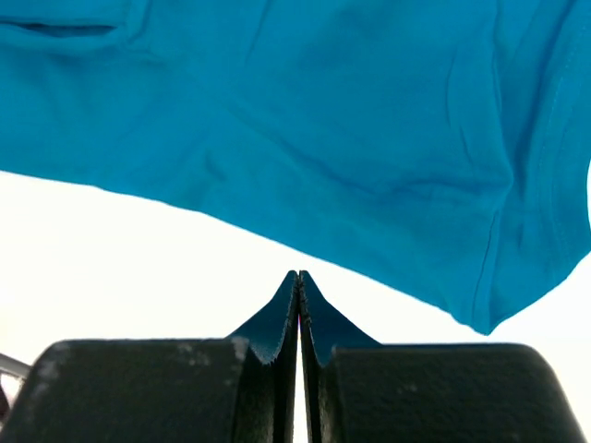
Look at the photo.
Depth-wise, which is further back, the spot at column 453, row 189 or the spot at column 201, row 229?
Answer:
That would be the spot at column 201, row 229.
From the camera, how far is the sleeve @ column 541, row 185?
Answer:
Depth: 0.175 m.
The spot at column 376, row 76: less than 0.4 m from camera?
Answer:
yes
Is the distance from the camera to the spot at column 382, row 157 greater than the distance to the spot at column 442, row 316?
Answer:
no
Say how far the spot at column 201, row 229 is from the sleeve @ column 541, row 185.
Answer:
They're about 0.202 m apart.
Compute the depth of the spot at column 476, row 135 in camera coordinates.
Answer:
0.175 m, roughly.
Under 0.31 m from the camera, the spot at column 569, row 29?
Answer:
yes
